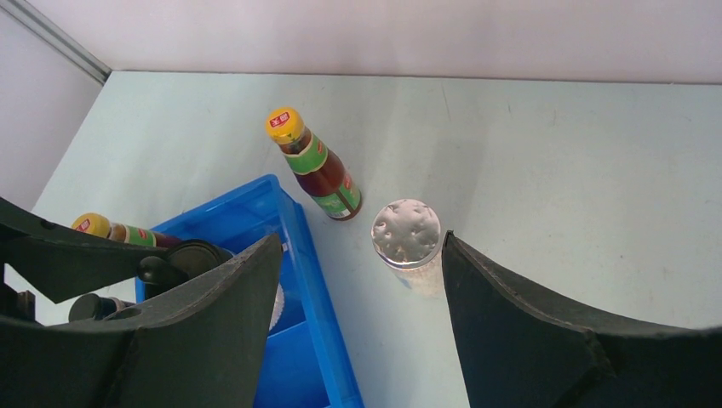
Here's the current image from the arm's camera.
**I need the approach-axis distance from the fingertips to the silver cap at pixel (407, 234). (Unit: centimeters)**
8.5 centimeters

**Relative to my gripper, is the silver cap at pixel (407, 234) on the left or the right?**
right

